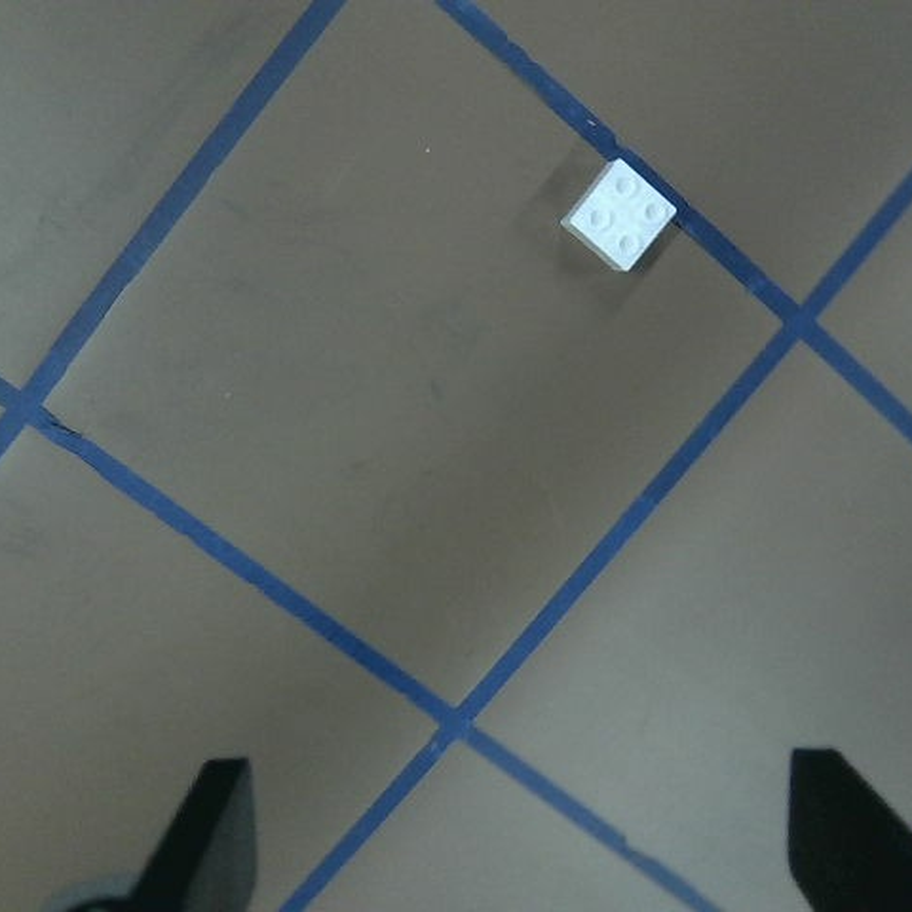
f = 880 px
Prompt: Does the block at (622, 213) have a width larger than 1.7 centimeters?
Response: yes

